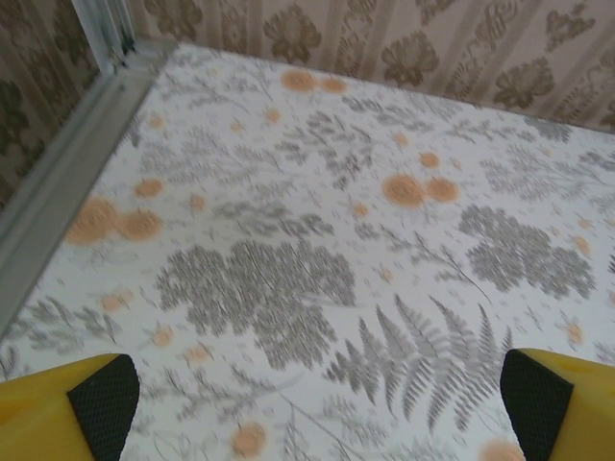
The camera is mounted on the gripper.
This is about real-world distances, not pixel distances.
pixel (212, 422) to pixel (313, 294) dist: 114 millimetres
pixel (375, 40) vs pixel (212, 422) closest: Pixel (212, 422)
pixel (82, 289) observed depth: 278 millimetres
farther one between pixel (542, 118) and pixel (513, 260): Pixel (542, 118)
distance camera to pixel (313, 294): 299 millimetres
